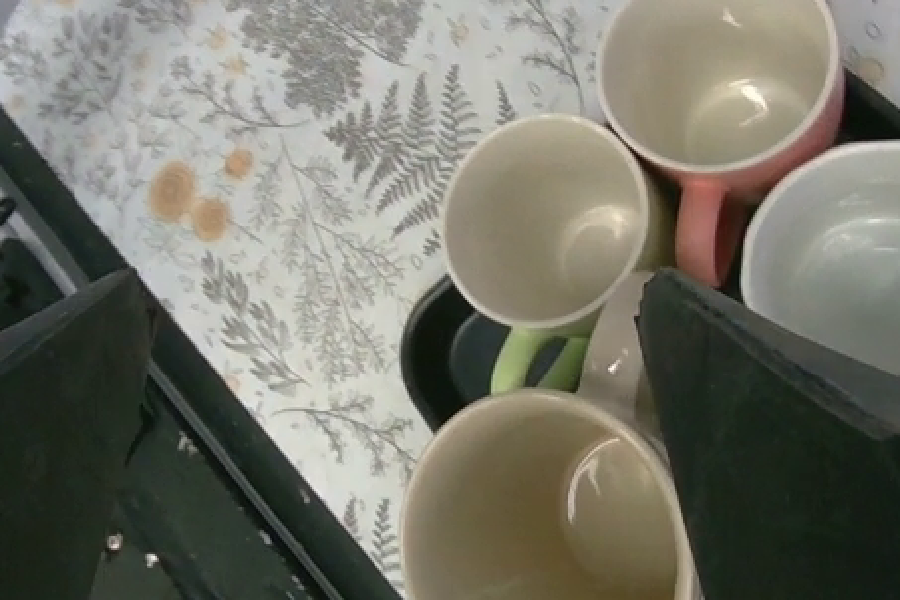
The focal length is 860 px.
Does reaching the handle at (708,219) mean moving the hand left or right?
That's right.
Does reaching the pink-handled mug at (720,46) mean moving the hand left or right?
That's right.
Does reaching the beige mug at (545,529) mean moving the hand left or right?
That's right.
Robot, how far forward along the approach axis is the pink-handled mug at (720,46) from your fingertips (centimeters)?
Roughly 19.1 centimeters ahead of the tips.
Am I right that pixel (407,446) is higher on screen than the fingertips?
No.
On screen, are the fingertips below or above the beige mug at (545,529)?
In the image, the fingertips are above the beige mug at (545,529).
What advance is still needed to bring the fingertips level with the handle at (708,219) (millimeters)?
Still 100 millimeters.
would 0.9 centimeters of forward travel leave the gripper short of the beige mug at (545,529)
Yes
